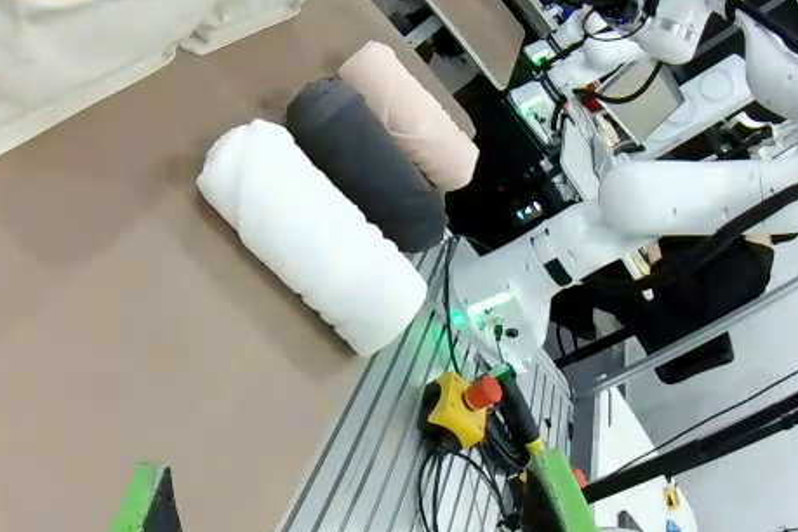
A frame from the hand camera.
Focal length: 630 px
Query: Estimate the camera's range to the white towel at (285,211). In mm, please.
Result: 473
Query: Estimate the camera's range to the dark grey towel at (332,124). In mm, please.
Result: 601
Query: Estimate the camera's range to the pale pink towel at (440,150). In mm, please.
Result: 773
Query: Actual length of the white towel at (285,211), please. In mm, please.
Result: 208
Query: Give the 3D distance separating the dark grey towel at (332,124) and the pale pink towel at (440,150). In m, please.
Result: 0.218
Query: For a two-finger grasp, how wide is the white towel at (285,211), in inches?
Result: 3.2
